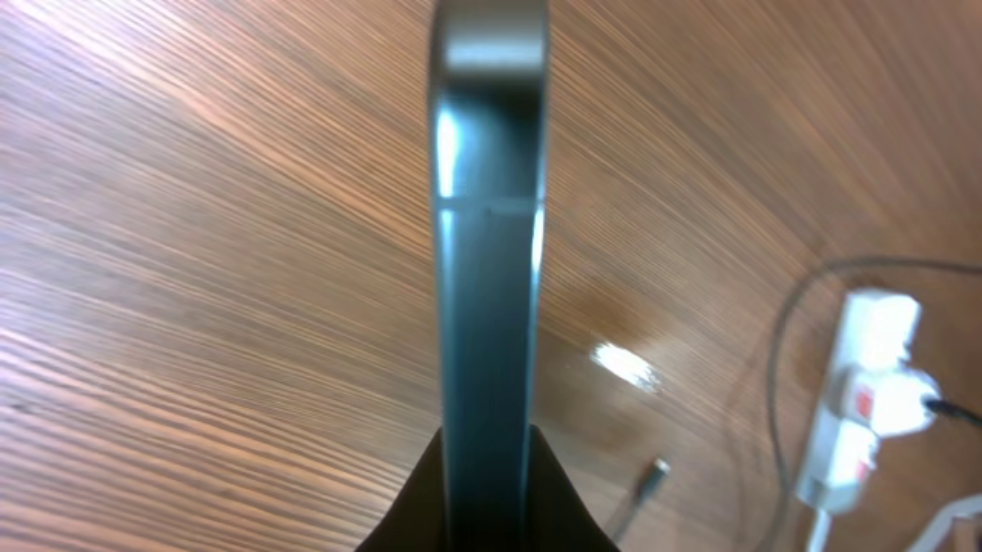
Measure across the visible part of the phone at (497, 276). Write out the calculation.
True span ≈ 1.1 cm
Opposite edges: (436, 276), (539, 276)
Span in the image = 539 - 436 = 103 px
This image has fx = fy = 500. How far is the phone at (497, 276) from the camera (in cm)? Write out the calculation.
Distance = focal length · true span / span in the image = 500 · 1.1 / 103 = 5.3 cm
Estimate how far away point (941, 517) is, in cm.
57.6
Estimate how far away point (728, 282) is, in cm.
36.5
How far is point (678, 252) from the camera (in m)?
0.342
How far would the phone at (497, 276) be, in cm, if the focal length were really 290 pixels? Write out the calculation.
Distance = focal length · true span / span in the image = 290 · 1.1 / 103 = 3.1 cm
